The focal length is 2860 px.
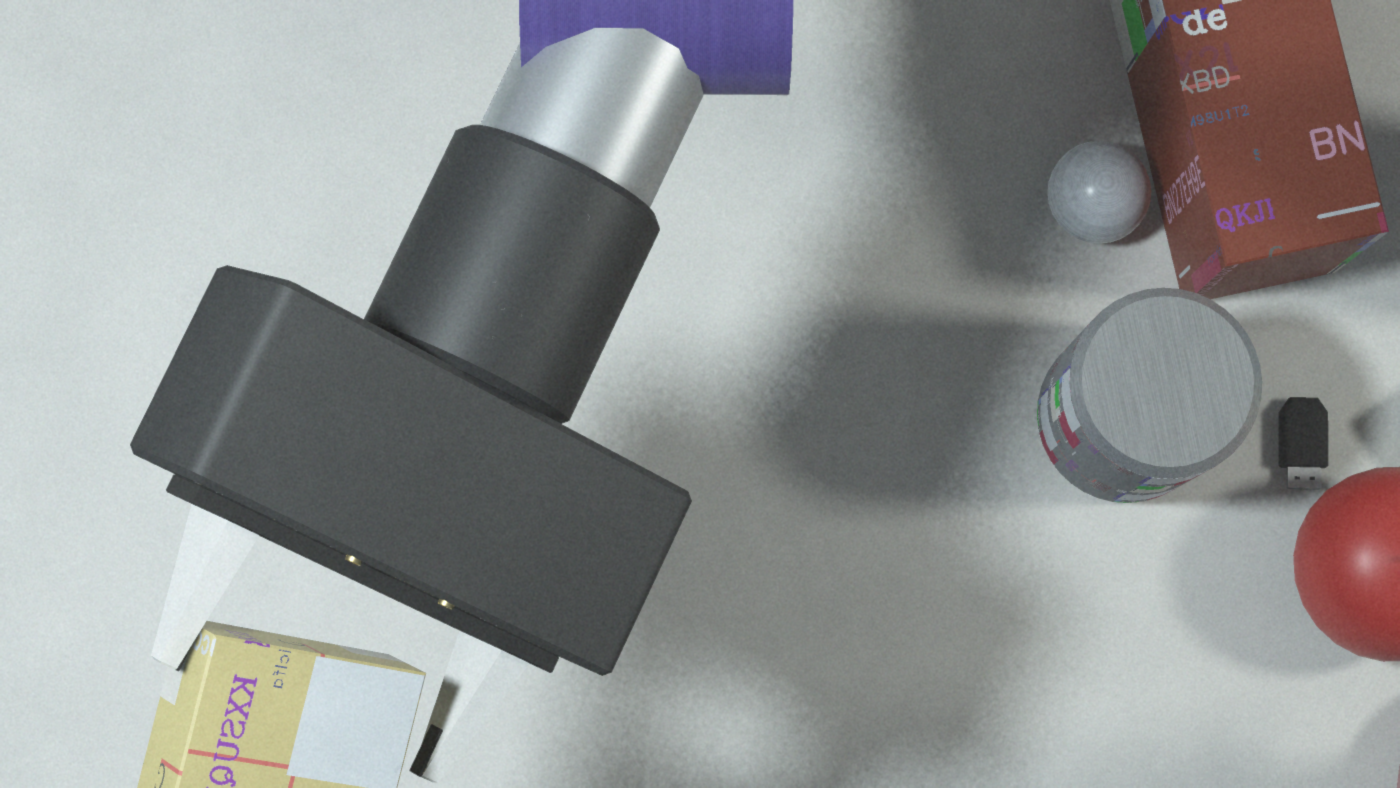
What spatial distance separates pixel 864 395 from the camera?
120.3 centimetres

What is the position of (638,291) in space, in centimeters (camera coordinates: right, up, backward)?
(-2.6, 4.3, -120.8)

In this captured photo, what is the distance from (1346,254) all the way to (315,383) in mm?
504

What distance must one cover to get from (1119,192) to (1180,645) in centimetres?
19.0

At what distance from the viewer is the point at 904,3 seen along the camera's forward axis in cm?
122.6

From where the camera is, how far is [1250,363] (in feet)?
3.593

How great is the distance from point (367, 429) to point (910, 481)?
41.0 centimetres

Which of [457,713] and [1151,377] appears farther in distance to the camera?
[1151,377]

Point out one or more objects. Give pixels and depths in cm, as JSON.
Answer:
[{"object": "plug", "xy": [1303, 441], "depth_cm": 119.2}]

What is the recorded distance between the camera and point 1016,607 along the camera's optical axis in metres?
1.192

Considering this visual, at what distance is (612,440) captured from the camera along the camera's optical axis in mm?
1200

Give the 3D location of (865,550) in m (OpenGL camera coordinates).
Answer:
(0.069, -0.065, -1.195)

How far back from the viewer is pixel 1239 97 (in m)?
1.124

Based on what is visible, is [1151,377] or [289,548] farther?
[1151,377]

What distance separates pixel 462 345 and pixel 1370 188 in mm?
436

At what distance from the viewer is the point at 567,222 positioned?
85.2cm

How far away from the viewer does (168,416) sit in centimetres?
84.1

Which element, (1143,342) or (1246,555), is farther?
(1246,555)
